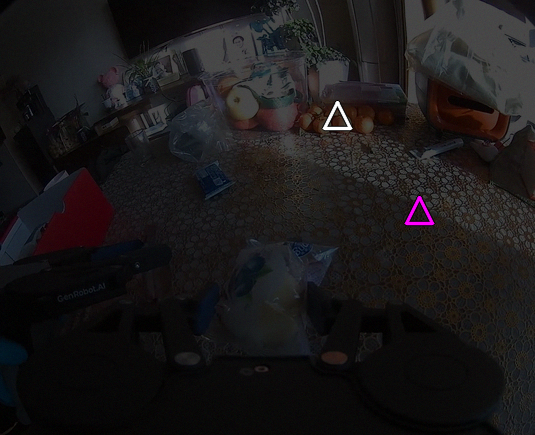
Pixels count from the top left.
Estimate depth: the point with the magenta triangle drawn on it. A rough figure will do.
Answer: about 261 mm
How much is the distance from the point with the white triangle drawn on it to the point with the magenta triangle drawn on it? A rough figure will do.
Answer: about 251 mm
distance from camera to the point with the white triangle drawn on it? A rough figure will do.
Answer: about 418 mm
